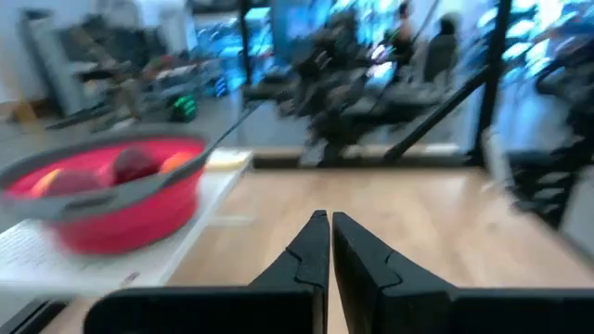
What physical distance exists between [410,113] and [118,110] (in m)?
4.998

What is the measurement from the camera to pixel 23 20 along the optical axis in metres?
4.218

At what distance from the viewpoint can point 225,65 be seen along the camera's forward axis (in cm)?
521.1

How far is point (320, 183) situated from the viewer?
0.714 meters

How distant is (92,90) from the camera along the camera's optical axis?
4.594m

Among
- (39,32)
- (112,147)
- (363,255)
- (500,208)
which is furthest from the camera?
(39,32)

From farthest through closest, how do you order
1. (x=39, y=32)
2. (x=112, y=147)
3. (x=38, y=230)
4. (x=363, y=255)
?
(x=39, y=32)
(x=112, y=147)
(x=38, y=230)
(x=363, y=255)

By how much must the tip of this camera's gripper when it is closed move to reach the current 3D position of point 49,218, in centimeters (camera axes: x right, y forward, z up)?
(-17.5, 8.6, -1.3)

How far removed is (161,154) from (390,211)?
0.417 m

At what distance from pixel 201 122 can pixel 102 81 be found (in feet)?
5.205

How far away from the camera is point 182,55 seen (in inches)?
195.60

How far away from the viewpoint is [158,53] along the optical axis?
15.822 ft

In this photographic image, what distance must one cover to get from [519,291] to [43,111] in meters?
6.224

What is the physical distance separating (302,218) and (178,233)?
0.303 metres

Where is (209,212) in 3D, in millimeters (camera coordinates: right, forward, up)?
(-105, 350, -50)

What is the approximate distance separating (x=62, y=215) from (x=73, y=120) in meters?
5.854

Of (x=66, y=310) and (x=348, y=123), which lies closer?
(x=66, y=310)

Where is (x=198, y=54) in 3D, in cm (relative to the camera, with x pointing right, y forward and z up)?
(-171.3, 505.8, 196.1)

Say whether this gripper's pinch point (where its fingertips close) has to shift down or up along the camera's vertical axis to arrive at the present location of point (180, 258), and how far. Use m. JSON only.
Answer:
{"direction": "down", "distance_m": 0.065}

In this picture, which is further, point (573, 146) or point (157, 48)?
point (157, 48)

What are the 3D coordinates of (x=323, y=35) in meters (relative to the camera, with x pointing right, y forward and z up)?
(0.048, 0.591, 0.266)

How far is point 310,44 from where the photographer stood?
598 millimetres

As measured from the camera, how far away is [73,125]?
4847 millimetres

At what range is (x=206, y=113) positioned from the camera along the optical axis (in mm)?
5243

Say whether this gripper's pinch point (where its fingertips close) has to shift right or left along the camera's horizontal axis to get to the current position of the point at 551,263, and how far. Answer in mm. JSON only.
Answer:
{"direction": "right", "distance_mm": 353}

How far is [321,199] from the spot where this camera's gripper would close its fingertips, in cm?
53.9

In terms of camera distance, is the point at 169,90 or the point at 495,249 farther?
the point at 169,90
